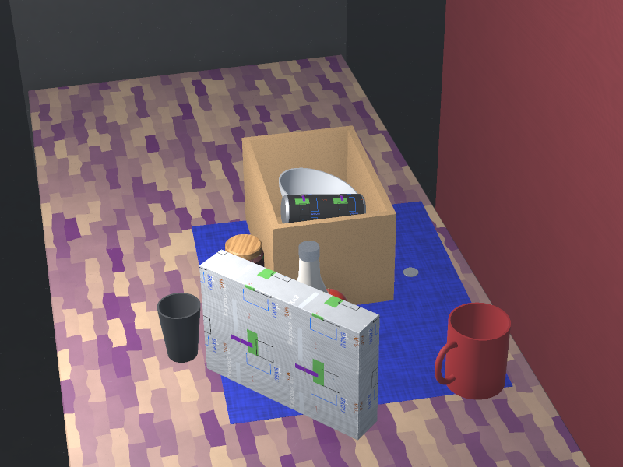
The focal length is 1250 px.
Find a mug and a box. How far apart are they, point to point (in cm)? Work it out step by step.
Mug: at (475, 357), depth ≈ 181.7 cm
Box: at (291, 342), depth ≈ 177.5 cm
Difference across the image ≈ 26.9 cm
Depth difference = 181.7 - 177.5 = 4.2 cm
Straight-line distance = sqrt(difference across the image^2 + depth difference^2) = sqrt(26.9^2 + 4.2^2) = 27.2 cm
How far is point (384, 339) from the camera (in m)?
1.98
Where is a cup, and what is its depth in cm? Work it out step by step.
Pixel: (180, 325)
Edge pixels: (178, 293), (178, 362)
Span in the image = 362 - 293 = 69 px
Physical span ≈ 10.8 cm
Depth = focal length * physical span / span in the image = 1250 * 10.8 / 69 = 195.7 cm
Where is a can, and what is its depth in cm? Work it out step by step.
Pixel: (320, 206)
Edge pixels: (281, 209), (364, 199)
Span in the image = sqrt((364 - 281)^2 + (209 - 199)^2) = 84 px
Physical span ≈ 13.9 cm
Depth = focal length * physical span / span in the image = 1250 * 13.9 / 84 = 206.8 cm
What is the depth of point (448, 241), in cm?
221.3
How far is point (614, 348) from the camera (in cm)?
222.1
